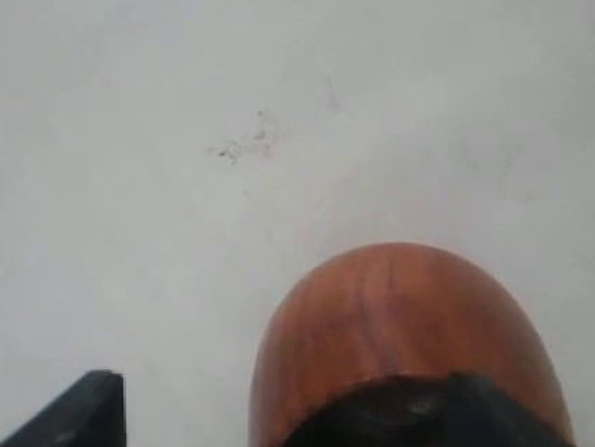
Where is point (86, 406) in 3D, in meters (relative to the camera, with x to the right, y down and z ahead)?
(-0.031, 0.027, 0.099)

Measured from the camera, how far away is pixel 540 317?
203 mm

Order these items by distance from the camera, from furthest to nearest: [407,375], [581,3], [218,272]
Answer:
1. [218,272]
2. [581,3]
3. [407,375]

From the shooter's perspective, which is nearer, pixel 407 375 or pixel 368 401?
pixel 407 375

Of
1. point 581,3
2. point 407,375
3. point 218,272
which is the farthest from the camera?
point 218,272

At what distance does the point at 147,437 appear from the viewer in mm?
225

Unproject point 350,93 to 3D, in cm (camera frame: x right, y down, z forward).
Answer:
(1.4, -3.5, 18.7)

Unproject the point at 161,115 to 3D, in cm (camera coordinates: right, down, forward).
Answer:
(-3.8, -3.0, 19.3)

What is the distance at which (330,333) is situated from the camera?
0.464ft

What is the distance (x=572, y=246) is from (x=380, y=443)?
78 mm

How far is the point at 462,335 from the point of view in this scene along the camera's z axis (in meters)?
0.14

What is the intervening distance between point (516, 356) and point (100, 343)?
132 mm

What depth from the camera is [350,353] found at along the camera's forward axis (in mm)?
133

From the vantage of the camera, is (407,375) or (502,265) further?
(502,265)

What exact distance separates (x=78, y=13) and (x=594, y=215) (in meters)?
0.15

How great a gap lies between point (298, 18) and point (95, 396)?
11.7 centimetres

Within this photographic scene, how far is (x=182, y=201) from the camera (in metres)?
0.20

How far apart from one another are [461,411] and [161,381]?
0.13 metres

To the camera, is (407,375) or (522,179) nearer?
(407,375)

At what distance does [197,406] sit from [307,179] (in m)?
0.08

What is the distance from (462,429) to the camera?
10.9 cm

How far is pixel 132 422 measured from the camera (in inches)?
8.81

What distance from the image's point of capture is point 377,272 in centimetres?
15.7
